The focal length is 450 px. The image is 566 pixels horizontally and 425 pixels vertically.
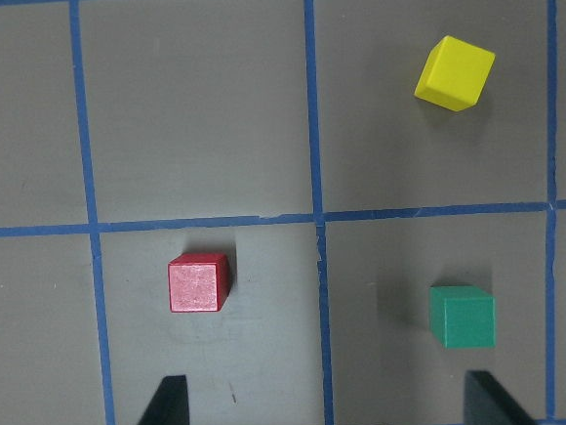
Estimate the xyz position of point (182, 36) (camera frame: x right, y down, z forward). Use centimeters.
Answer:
(-10.0, -17.6, 45.9)

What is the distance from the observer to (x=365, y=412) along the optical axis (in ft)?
1.59

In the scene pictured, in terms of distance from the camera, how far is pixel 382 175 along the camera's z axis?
465 mm

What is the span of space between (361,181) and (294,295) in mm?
139

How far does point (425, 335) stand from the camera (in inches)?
18.80

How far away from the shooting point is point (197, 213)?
474 millimetres

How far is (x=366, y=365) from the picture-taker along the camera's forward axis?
0.48 meters

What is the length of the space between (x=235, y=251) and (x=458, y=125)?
0.860 ft

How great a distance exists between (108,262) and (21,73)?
0.693 feet

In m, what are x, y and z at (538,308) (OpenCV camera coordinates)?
(0.269, 0.101, 0.472)

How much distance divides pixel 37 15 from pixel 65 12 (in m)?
0.03

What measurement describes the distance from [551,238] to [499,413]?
41.3 centimetres

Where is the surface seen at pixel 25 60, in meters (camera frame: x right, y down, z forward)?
(-0.261, -0.155, 0.464)

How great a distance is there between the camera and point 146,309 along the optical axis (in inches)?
19.05

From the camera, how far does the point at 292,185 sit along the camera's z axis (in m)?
0.47

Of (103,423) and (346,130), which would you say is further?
(103,423)

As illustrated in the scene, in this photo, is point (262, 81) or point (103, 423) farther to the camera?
point (103, 423)

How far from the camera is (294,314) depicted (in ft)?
1.57

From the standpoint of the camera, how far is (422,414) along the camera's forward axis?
1.589ft

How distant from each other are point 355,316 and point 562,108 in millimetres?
298
